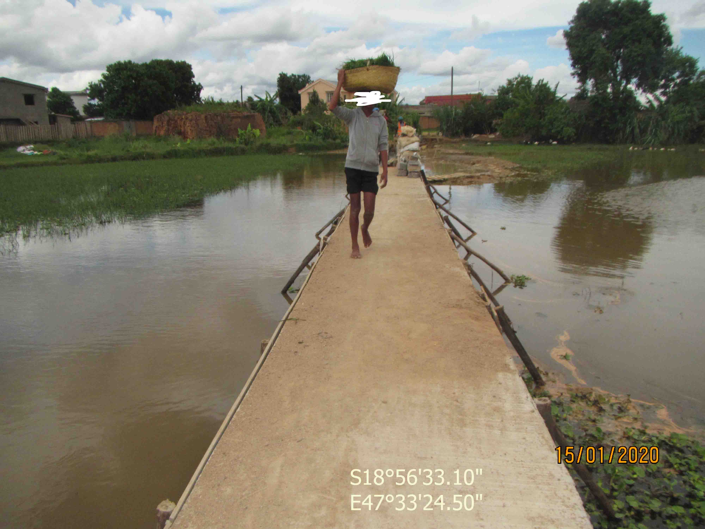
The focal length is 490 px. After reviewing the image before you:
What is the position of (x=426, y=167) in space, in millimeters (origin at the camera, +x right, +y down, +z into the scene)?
(2553, -3349, 16875)

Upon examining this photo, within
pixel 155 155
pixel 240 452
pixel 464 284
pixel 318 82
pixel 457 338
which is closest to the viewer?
pixel 240 452

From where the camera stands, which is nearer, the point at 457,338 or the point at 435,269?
the point at 457,338

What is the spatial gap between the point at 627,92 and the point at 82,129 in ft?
102

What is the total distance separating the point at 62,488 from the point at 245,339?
5.87 feet

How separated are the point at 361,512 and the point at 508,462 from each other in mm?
551

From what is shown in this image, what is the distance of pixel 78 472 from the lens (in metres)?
2.64

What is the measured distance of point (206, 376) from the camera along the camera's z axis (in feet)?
11.6

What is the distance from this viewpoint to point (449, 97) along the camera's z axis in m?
58.9

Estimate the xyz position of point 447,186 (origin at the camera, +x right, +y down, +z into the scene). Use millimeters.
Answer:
(2566, -2117, 13172)

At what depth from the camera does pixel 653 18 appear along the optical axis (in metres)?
28.8

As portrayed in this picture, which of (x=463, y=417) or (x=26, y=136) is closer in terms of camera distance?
(x=463, y=417)

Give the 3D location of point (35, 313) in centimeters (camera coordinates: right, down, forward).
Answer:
(-299, 46, 459)

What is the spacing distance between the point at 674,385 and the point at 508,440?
7.00ft

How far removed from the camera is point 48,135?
24.7m

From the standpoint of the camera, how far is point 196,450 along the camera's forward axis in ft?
9.19

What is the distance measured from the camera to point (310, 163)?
20766mm

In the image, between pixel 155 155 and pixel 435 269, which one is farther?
pixel 155 155

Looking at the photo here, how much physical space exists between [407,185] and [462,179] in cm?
527

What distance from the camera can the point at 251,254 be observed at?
659 cm

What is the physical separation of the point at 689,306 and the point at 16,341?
595 cm

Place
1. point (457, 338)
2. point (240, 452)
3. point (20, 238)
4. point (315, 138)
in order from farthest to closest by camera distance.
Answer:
point (315, 138) → point (20, 238) → point (457, 338) → point (240, 452)

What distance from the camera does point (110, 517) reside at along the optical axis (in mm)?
2367
